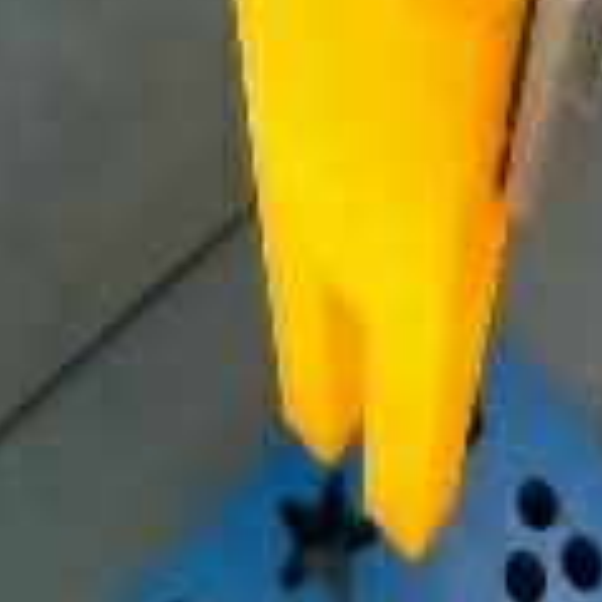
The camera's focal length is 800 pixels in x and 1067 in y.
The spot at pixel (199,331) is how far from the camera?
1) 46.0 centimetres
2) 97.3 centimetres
1

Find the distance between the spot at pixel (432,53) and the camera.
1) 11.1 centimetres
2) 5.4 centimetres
1

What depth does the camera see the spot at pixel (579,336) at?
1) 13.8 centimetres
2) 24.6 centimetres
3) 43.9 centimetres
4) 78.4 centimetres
3

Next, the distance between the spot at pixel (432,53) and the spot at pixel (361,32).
1.5 centimetres.

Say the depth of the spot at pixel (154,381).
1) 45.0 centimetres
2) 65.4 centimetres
1

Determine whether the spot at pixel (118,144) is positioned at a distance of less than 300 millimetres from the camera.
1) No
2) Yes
1

